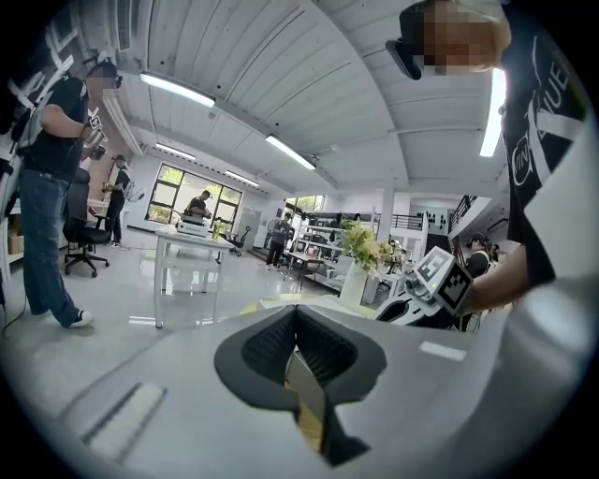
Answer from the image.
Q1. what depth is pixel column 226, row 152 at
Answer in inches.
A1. 139.3

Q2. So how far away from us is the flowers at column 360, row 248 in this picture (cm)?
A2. 43.5

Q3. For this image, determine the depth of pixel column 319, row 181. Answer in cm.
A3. 427.8

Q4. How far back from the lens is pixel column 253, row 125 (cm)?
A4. 214.8

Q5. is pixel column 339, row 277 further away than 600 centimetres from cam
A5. no

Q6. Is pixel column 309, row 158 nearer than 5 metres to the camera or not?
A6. yes

